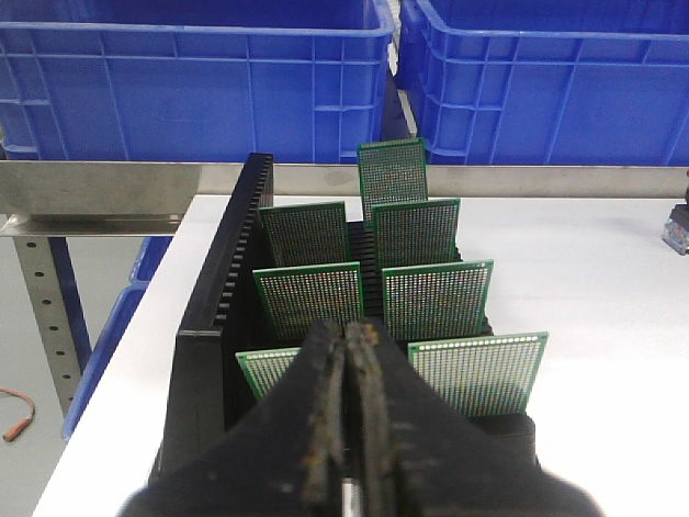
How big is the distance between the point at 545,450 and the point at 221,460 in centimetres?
29.4

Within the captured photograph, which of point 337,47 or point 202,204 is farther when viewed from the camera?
point 202,204

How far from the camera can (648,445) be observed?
0.320 metres

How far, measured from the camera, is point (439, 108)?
22.49 inches

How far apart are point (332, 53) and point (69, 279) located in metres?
0.553

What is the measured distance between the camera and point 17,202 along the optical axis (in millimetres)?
601

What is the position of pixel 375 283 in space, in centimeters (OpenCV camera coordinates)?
(2.3, 1.9, 40.5)

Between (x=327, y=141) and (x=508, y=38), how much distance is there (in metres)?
0.209

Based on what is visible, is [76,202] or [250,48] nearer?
[250,48]

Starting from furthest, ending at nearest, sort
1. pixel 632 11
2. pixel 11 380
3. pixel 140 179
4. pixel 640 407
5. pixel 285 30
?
pixel 11 380 > pixel 632 11 > pixel 140 179 > pixel 285 30 > pixel 640 407

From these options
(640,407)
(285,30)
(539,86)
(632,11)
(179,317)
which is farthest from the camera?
(632,11)

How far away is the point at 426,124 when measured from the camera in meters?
0.617

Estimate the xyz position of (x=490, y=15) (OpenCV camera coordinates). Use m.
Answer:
(0.220, -0.364, 0.798)

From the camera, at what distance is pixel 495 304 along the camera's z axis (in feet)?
1.438

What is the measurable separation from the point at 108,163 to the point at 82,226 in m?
0.098

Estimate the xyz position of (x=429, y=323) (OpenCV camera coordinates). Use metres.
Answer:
(0.052, 0.039, 0.332)

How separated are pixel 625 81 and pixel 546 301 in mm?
277

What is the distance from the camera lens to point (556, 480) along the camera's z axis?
0.206 feet

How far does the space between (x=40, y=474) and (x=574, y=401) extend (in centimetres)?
112.3

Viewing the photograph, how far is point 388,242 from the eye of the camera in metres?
0.392

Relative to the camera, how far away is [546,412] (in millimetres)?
341

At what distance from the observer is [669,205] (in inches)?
23.90
